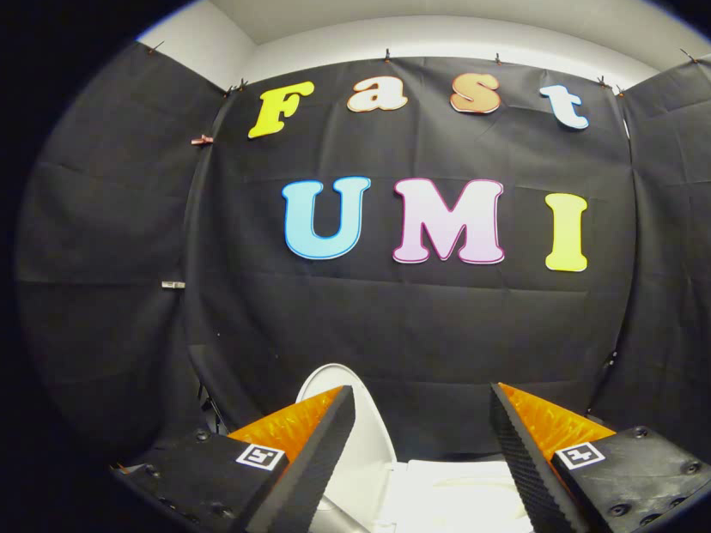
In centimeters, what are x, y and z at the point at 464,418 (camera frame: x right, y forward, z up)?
(39.2, 88.9, -71.1)

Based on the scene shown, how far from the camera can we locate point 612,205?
0.668 metres

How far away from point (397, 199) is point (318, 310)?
0.539 meters

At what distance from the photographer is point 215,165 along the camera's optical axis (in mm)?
1163

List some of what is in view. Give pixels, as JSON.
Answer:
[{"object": "toilet lid", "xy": [369, 459]}]

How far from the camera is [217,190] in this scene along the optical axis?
1.147m

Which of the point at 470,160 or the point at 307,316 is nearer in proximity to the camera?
the point at 470,160

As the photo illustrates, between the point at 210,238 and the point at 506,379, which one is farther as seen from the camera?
the point at 210,238

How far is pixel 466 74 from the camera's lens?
0.843 m

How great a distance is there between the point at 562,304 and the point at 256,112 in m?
1.682

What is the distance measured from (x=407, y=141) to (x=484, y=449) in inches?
60.77

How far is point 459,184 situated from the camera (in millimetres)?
869

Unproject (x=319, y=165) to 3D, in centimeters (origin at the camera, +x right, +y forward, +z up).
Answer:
(-16.0, 101.9, 45.0)

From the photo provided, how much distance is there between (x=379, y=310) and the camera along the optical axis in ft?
3.134

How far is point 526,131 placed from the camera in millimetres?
780

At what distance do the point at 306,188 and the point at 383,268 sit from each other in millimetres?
462

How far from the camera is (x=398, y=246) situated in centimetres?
93.4

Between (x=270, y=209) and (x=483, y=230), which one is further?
(x=270, y=209)
